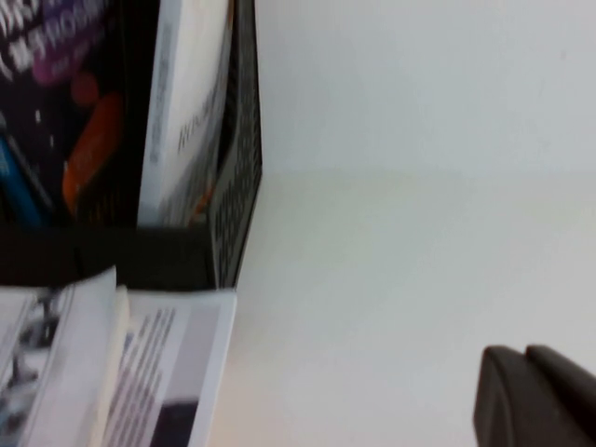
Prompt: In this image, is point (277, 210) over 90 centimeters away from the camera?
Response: No

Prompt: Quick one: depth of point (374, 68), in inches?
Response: 21.6 inches

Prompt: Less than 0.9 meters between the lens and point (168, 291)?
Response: Yes

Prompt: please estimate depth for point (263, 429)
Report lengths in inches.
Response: 12.9 inches

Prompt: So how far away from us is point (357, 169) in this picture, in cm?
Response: 60.2 centimeters

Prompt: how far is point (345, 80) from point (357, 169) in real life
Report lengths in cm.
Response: 9.5 centimeters

